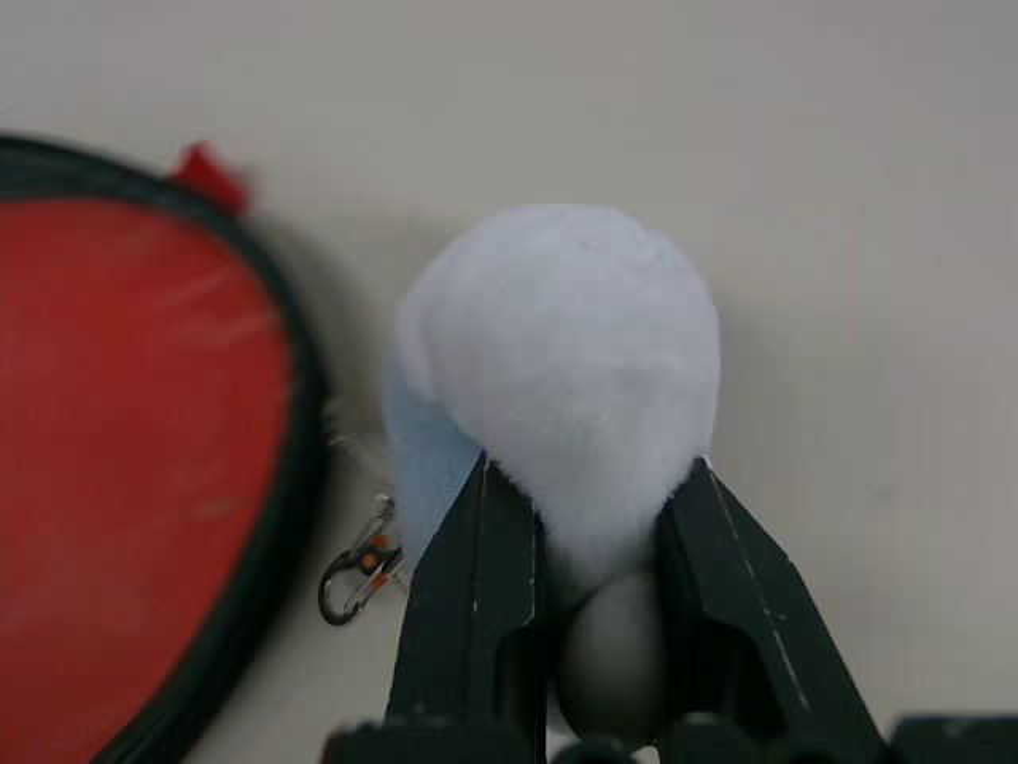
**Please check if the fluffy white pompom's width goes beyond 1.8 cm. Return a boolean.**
true

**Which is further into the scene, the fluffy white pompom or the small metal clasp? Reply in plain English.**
Comparing how far the fluffy white pompom and the small metal clasp are from the camera, the farther is the small metal clasp.

